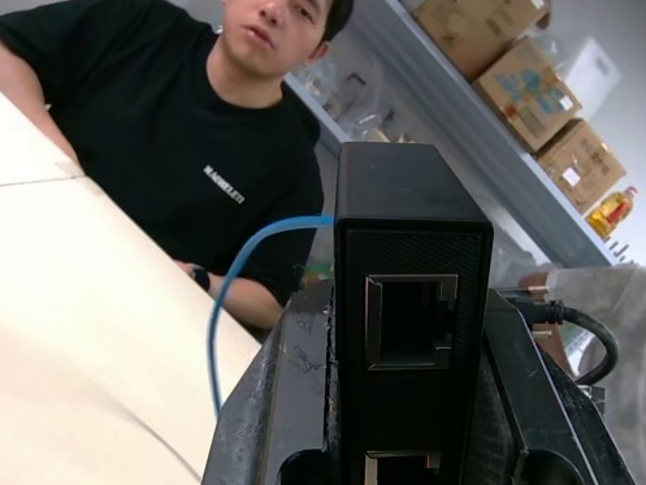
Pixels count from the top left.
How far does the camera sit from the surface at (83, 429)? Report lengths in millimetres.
That's 303mm.

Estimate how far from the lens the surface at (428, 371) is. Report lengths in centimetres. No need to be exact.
It's 7cm away.

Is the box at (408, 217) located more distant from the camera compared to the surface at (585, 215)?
nope

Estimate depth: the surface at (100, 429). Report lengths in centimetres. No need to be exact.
Somewhere near 31cm.

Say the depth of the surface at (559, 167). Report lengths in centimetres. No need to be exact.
I'd say 163cm.

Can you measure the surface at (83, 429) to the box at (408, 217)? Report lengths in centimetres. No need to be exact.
Roughly 30cm.

